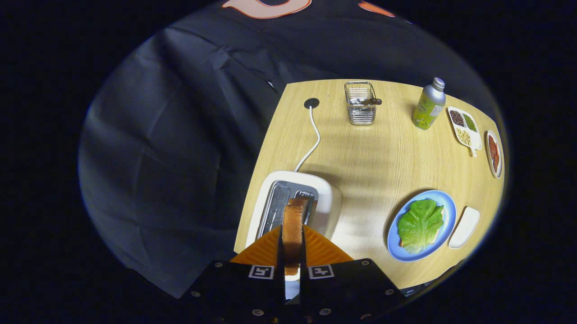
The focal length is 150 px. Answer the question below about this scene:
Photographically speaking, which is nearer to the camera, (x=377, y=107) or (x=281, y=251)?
(x=281, y=251)

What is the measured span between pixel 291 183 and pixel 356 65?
24.89 inches

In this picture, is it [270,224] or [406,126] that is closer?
[270,224]

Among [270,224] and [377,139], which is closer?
[270,224]

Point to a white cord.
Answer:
[318, 139]

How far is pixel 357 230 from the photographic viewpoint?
0.989 ft

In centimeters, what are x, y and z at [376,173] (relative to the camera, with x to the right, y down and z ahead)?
(20.6, 1.5, 32.6)

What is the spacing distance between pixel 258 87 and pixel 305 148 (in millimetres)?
616

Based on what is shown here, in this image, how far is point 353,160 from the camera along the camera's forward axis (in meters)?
0.363

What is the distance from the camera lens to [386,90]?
0.367 meters

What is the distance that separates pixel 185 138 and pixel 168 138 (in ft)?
0.293

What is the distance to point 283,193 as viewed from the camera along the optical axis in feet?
0.787

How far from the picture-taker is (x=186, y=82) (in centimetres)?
44.4

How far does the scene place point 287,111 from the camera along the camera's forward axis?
0.519 m

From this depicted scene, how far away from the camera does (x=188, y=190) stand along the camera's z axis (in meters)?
0.514

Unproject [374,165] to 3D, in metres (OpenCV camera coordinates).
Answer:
(0.205, -0.007, 0.333)

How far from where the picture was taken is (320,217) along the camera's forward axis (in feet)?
0.652

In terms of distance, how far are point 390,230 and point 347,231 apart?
0.346 feet
